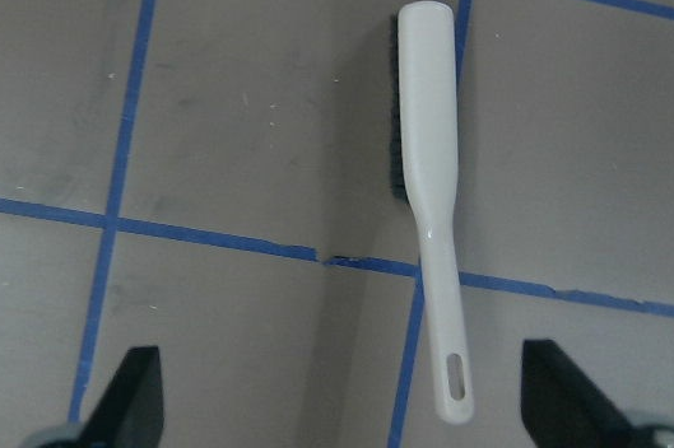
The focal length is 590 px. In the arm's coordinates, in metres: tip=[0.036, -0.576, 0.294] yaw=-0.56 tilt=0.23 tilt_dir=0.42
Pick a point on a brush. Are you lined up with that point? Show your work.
Brush: pixel (424, 107)
Going straight down, the gripper lands at: (265, 254)
Gap right in the picture ~ 0.109 m
Gap up in the picture ~ 0.103 m
Picture right, in the arm's axes = (cos(yaw), sin(yaw)) = (cos(-0.56), sin(-0.56)) = (0.847, -0.531)
Picture up, in the arm's axes = (-sin(yaw), cos(yaw)) = (0.531, 0.847)
Move = gap right * picture right + gap up * picture up = 0.109 * (0.847, -0.531) + 0.103 * (0.531, 0.847) = (0.147, 0.029) m
Target = tip + move = (0.036, -0.576) + (0.147, 0.029) = (0.183, -0.547) m
Length of the move = sqrt(0.147**2 + 0.029**2) = 0.150 m
Lined up (within 0.02 m)? 0.150 >= 0.02, so no
